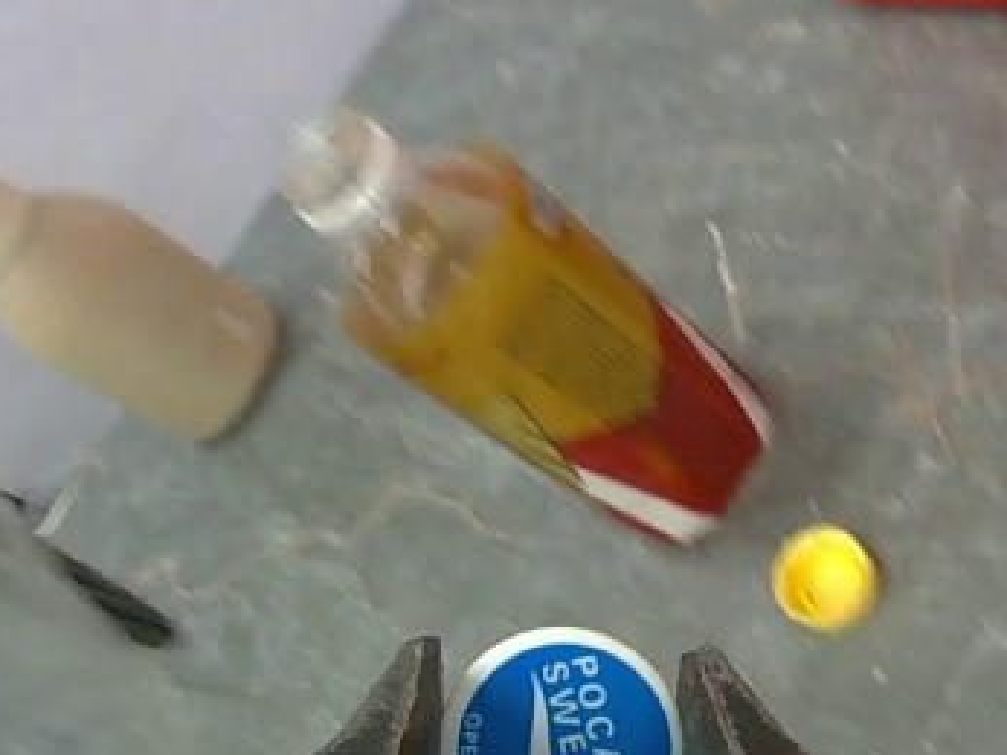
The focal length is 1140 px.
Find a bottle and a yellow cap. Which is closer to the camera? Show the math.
Bottle: at (483, 294), depth ~ 30.0 cm
Yellow cap: at (825, 576), depth ~ 35.3 cm
Compare the depths: 30.0 < 35.3
Closer to the camera: bottle
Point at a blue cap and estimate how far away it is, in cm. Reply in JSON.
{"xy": [535, 721], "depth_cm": 11.5}
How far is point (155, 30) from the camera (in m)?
0.685
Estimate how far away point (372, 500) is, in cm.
51.3
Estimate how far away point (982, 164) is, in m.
0.388
